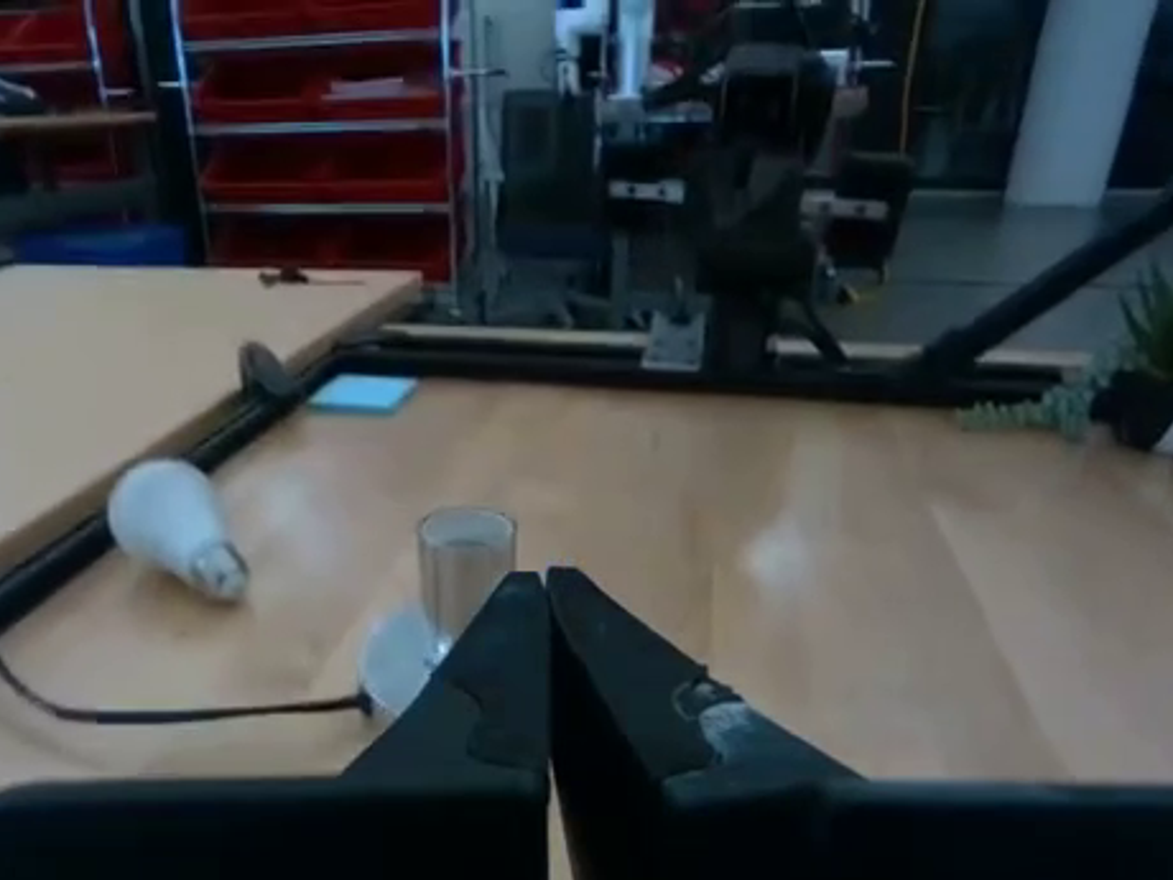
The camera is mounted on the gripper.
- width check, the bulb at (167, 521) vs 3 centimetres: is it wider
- yes
